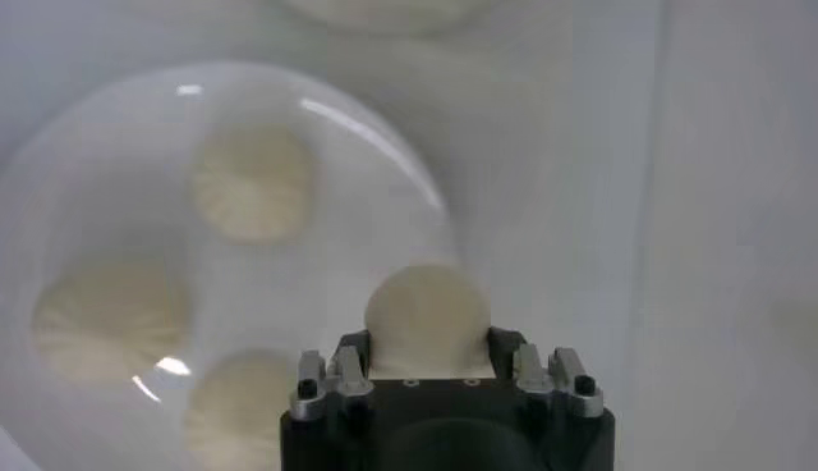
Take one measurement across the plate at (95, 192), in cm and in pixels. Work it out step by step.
Physical size ≈ 19.2 cm
Opposite edges: (69, 112), (255, 347)
Size in the image = √((255 - 69)² + (347 - 112)²) = 300 px
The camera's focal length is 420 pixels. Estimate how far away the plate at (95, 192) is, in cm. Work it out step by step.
Depth = focal length · physical size / size in the image = 420 · 19.2 / 300 = 26.9 cm
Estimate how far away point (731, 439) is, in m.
0.480
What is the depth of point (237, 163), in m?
0.301
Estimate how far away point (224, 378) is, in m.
0.307
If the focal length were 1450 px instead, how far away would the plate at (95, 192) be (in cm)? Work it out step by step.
Depth = focal length · physical size / size in the image = 1450 · 19.2 / 300 = 92.8 cm
